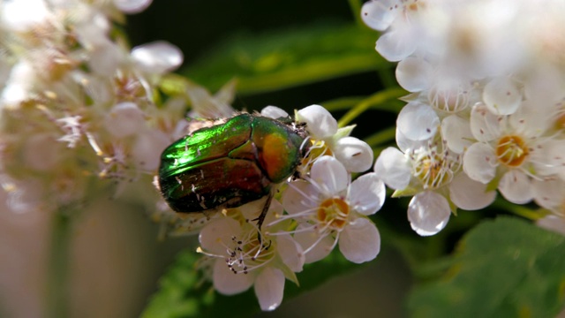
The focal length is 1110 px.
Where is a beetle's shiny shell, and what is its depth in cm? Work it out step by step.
Position in the image: (228, 163)
Endpoints: (159, 186), (302, 139)
Size in the image = sqrt((302 - 159)**2 + (186 - 139)**2) = 151 px
Physical size ~ 1.6 cm
Distance from the camera = focal length * physical size / size in the image = 1110 * 1.6 / 151 = 11.8 cm
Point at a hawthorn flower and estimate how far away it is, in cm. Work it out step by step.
Position in the image: (430, 183)
Endpoints: (380, 153), (479, 208)
Size in the image = sqrt((479 - 380)**2 + (208 - 153)**2) = 113 px
Physical size ~ 1.2 cm
Distance from the camera = focal length * physical size / size in the image = 1110 * 1.2 / 113 = 11.8 cm
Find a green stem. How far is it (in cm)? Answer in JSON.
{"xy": [371, 103], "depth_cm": 12.8}
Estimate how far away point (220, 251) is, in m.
0.12
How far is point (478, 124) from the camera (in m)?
0.11
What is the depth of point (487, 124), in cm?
11.3
